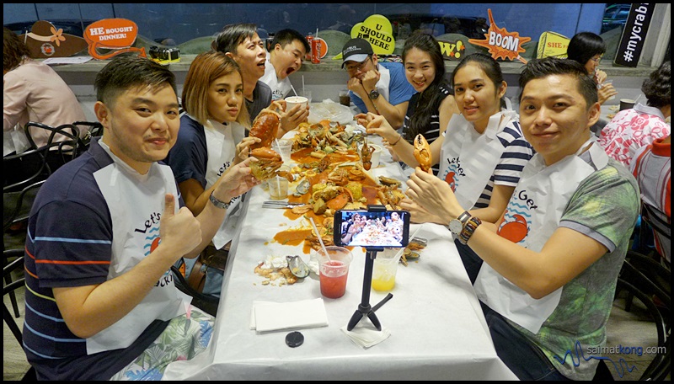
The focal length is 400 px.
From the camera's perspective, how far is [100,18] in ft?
17.9

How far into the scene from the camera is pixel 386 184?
9.17 ft

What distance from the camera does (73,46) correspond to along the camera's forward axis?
17.7ft

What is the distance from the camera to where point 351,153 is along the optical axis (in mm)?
3471

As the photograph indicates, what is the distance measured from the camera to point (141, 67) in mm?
1667

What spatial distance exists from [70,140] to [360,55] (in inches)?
113

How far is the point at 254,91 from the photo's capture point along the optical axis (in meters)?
3.76

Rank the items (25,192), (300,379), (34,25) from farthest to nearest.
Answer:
(34,25) → (25,192) → (300,379)

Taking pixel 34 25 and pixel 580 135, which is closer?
pixel 580 135

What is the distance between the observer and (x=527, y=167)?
2094mm

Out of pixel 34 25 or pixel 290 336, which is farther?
pixel 34 25

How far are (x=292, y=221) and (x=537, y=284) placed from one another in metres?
1.33

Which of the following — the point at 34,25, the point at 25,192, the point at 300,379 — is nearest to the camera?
the point at 300,379

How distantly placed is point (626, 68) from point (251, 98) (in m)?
5.24

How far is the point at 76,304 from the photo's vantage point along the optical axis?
4.70 ft

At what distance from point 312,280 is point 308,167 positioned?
4.71 ft

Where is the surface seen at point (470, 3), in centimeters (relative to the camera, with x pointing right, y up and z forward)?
(184, 260, 546)

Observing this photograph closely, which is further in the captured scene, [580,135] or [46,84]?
[46,84]

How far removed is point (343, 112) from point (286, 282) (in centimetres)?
297

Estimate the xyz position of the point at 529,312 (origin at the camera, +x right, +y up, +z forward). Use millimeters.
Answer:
(897, -563, 1843)

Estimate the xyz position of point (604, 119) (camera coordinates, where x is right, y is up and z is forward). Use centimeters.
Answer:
(320, 87, 473)

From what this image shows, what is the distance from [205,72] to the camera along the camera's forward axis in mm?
2543

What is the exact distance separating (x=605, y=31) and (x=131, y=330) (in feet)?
22.4
